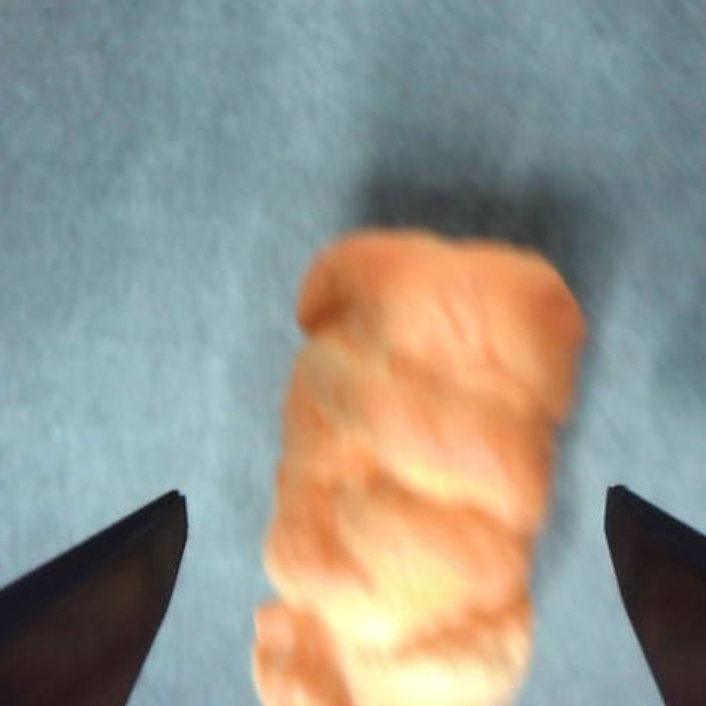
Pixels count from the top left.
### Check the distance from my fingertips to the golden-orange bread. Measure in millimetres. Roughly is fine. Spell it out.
Thirteen millimetres.

